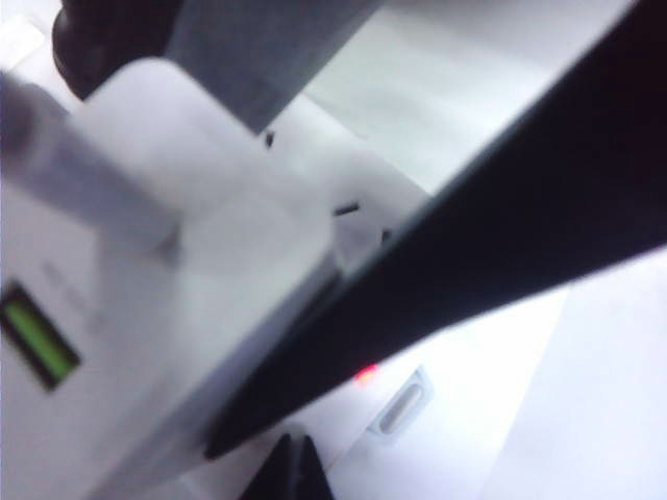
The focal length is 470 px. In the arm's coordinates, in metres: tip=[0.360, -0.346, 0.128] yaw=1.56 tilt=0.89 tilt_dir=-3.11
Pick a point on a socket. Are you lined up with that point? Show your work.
Socket: at (400, 408)
Spot straight below the gripper: (296, 440)
Offset right in the image: about 0.023 m
Offset up in the image: about 0.008 m
Image right, in the arm's axes = (cos(yaw), sin(yaw)) = (cos(1.56), sin(1.56)) = (0.011, 1.000)
Image up, in the arm's axes = (-sin(yaw), cos(yaw)) = (-1.000, 0.011)
Move = offset right * image right + offset up * image up = 0.023 * (0.011, 1.000) + 0.008 * (-1.000, 0.011) = (-0.008, 0.023) m
New position = tip + move = (0.360, -0.346) + (-0.008, 0.023) = (0.352, -0.323) m
Length of the move = sqrt((-0.008)^2 + 0.023^2) = 0.024 m
Lined up (within 0.02 m)? 0.024 >= 0.02, so no
